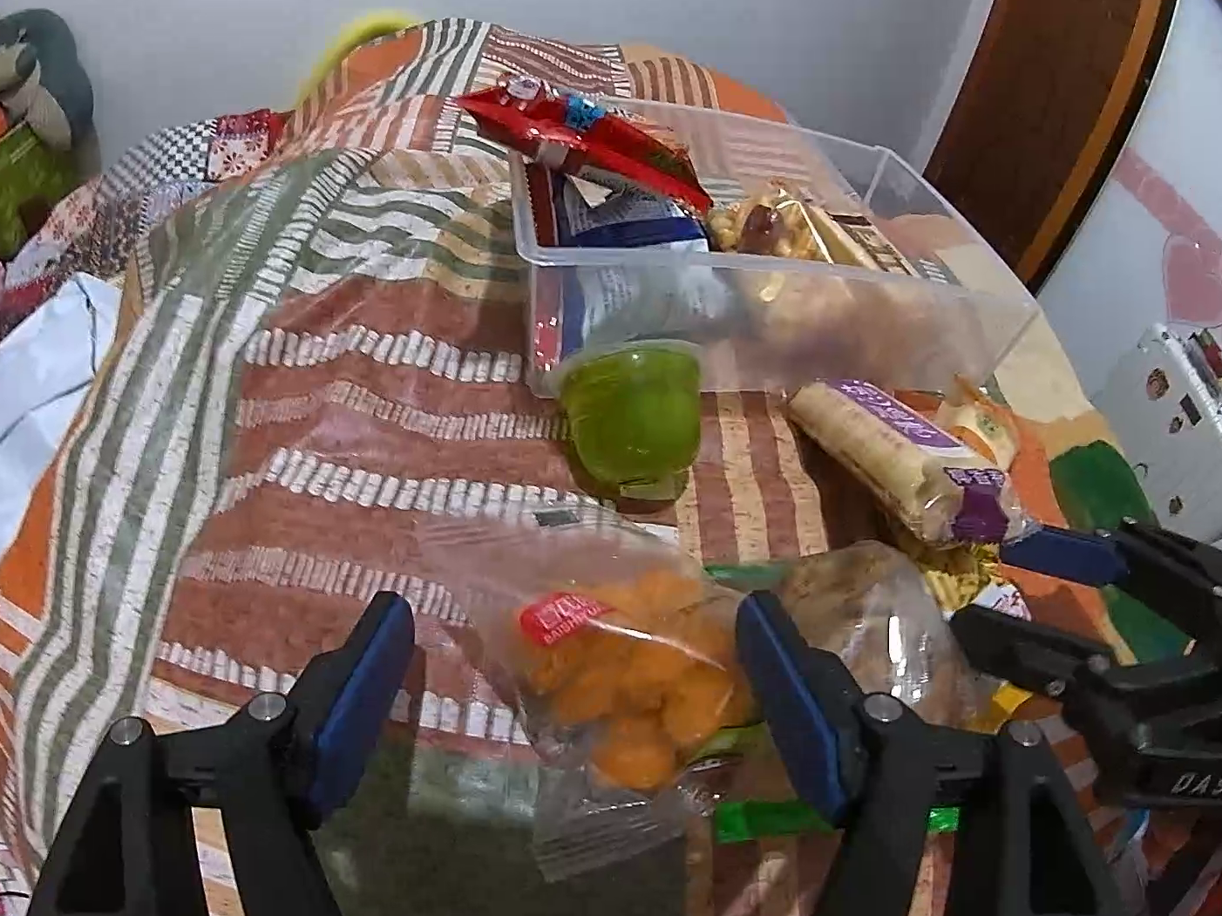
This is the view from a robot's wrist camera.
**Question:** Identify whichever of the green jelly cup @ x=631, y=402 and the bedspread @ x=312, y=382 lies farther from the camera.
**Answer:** The bedspread

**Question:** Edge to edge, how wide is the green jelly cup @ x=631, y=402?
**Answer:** 4 centimetres

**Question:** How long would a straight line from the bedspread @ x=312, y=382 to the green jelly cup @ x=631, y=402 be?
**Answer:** 13 centimetres

